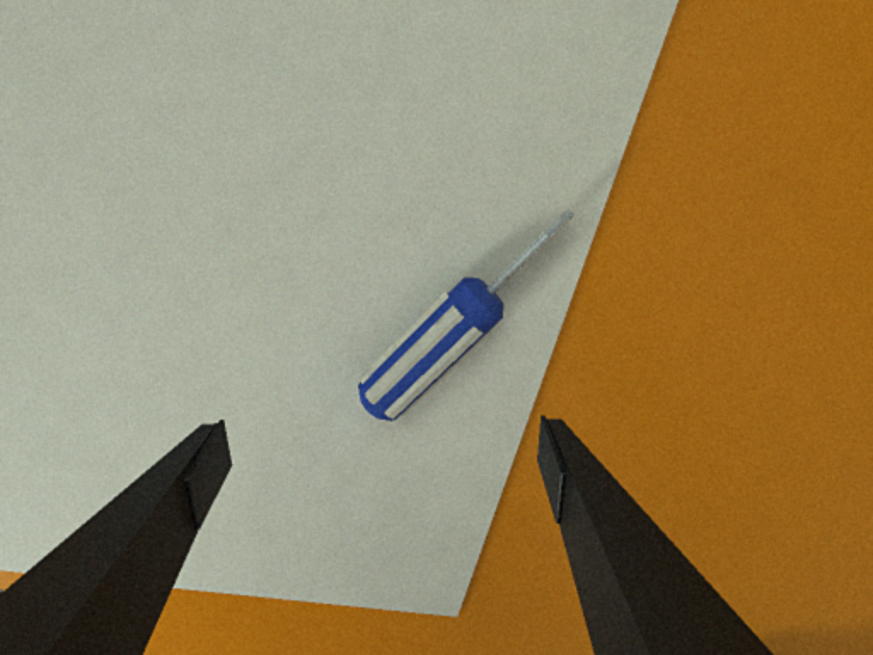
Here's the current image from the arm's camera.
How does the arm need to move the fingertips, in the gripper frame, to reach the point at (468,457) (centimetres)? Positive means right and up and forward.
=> 2.6, -6.2, 7.7
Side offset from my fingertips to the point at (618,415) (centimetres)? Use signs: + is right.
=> 8.5
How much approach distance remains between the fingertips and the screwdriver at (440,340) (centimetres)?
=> 5.5
